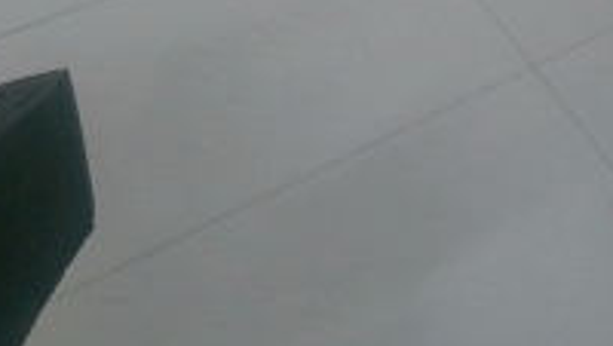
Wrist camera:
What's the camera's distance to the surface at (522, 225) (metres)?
Approximately 0.208 m.

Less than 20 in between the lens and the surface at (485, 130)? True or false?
True.

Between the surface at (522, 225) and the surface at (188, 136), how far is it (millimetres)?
Best guess: 111 mm.

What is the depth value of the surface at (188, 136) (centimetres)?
Looks like 21.7 cm.

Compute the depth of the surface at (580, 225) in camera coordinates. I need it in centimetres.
20.9 cm from the camera.

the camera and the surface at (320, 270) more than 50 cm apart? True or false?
False.

